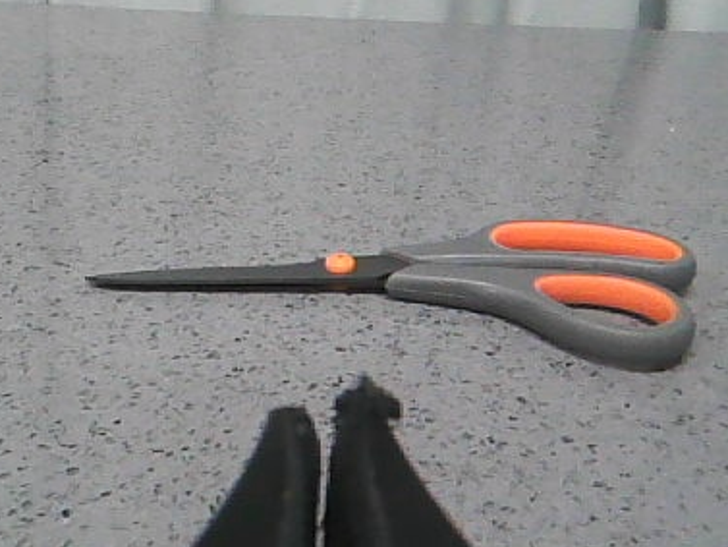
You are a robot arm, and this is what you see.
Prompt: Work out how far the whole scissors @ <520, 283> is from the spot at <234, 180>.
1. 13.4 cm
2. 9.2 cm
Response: 1

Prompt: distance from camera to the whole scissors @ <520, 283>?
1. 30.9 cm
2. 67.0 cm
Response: 1

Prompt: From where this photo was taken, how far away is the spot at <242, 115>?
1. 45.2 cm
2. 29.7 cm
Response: 1

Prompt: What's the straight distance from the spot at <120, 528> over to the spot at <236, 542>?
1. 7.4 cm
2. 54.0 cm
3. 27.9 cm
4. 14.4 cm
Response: 4

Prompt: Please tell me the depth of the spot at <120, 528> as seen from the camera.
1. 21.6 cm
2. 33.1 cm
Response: 1

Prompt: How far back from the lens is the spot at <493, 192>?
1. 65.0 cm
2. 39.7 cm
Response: 2

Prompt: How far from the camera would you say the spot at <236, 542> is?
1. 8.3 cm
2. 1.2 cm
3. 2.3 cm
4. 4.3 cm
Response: 1

